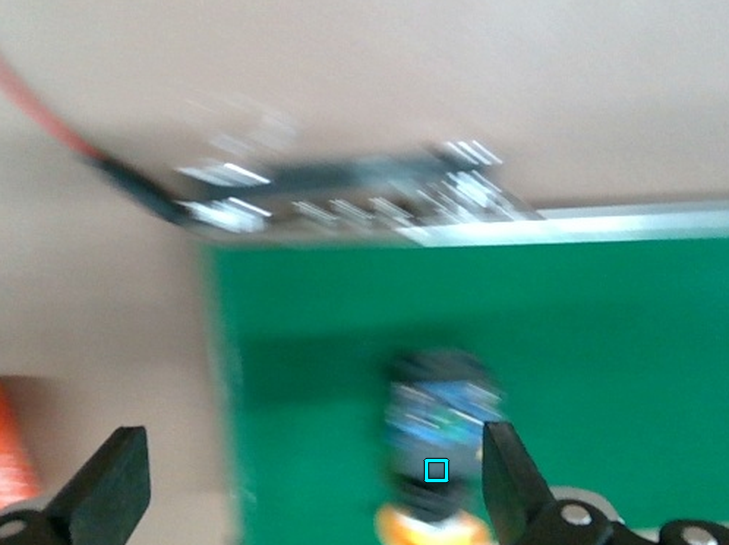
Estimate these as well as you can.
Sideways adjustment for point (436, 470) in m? Right 0.044 m.
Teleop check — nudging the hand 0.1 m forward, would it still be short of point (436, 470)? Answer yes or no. No.
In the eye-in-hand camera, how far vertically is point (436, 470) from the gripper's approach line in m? Down 0.047 m.
